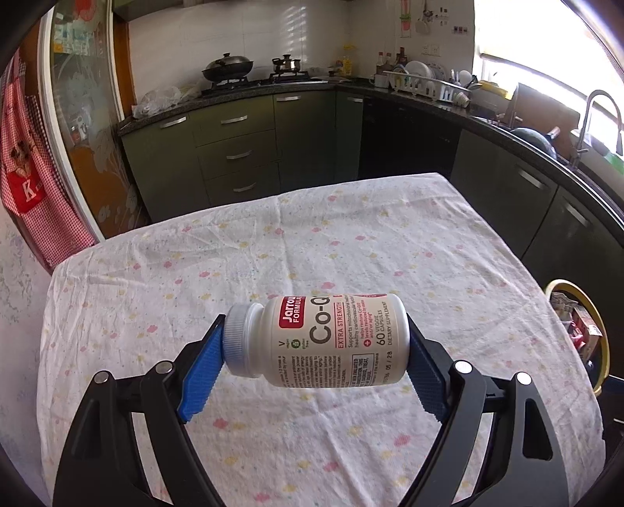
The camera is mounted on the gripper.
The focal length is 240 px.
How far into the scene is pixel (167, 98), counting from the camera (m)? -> About 1.048 m.
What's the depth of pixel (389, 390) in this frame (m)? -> The camera is 0.141 m from pixel (389, 390).
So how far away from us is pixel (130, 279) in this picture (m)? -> 0.209 m from the camera.
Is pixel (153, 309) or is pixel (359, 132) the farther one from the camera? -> My answer is pixel (359, 132).
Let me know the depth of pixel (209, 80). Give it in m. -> 1.073 m from the camera.
